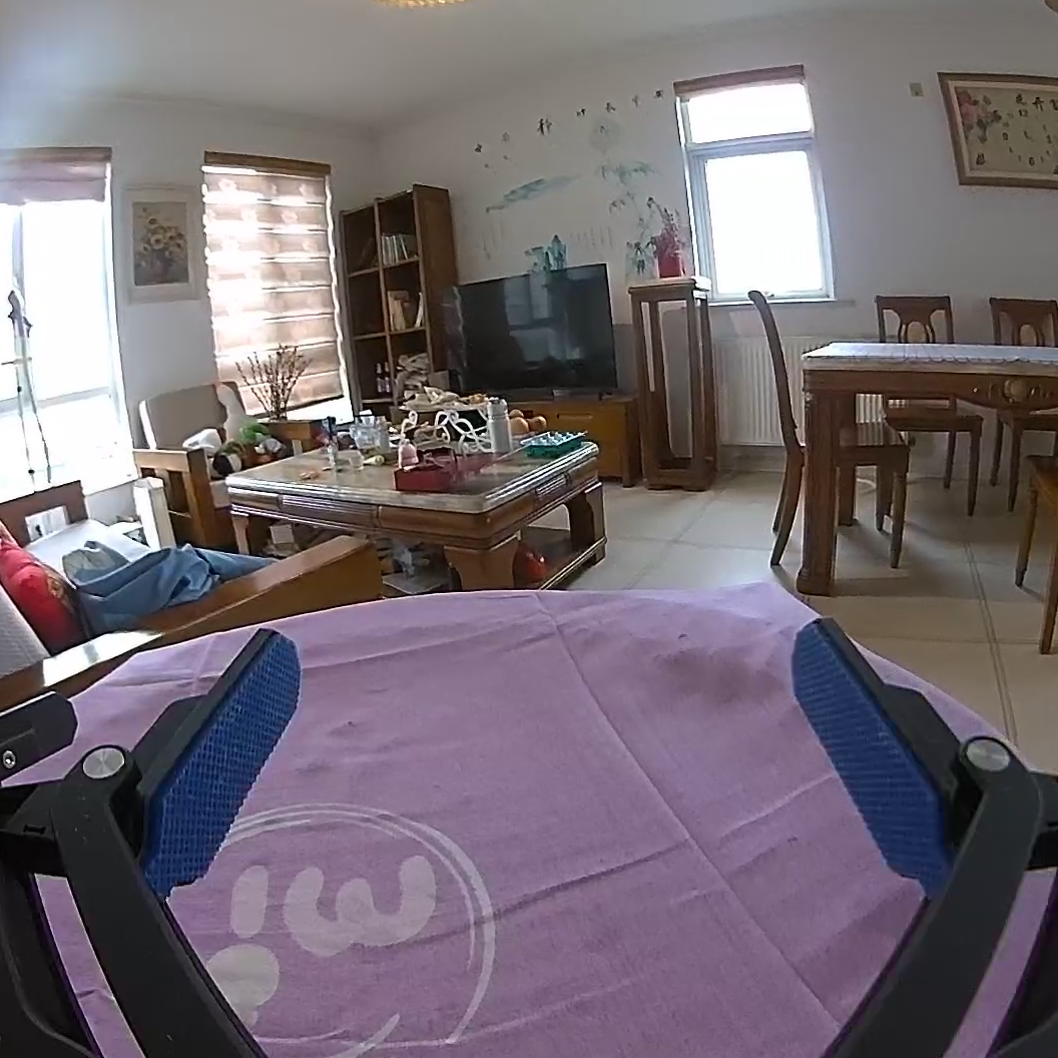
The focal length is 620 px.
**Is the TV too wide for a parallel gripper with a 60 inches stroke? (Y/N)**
N

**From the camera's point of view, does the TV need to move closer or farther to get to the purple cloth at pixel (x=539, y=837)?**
closer

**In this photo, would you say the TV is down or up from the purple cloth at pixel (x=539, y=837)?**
up

